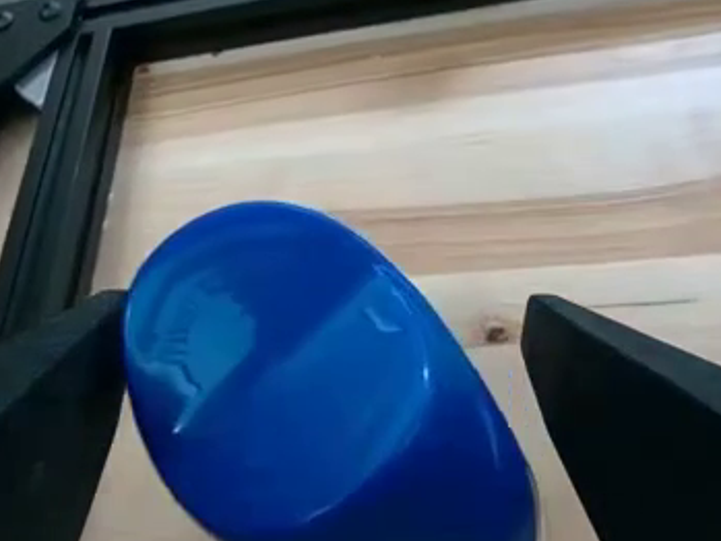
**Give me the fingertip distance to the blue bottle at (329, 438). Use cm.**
2.9 cm

